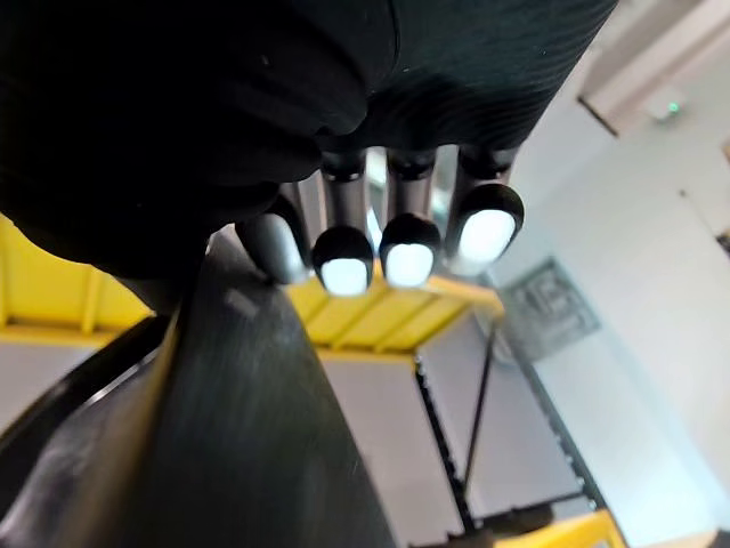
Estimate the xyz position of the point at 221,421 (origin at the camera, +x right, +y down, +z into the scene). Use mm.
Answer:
(-24, 24, 61)

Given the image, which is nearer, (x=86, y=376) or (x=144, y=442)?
(x=144, y=442)

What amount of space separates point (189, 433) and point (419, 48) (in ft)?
0.27

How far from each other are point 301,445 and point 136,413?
3.3 cm

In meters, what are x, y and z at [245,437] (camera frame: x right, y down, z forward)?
(-0.020, 0.028, 0.063)

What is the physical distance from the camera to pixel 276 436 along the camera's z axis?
0.07 metres

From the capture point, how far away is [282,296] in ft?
0.35

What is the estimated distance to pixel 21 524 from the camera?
0.282 feet

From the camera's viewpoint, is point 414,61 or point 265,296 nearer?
point 414,61

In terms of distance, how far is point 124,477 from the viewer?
5.8cm

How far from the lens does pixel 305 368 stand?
88 mm

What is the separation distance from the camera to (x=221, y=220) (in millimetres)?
69

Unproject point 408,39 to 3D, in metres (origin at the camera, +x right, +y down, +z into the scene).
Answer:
(0.010, -0.046, 0.063)

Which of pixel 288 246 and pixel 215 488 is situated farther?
pixel 288 246

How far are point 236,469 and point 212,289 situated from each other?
39 millimetres

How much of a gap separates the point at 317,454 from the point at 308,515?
0.01 m

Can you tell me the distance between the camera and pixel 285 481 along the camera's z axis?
7.0 centimetres

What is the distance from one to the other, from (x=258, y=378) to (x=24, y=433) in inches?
3.51

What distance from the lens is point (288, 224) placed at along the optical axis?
9.9 cm

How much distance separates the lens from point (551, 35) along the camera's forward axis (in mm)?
67

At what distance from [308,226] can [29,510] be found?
107mm
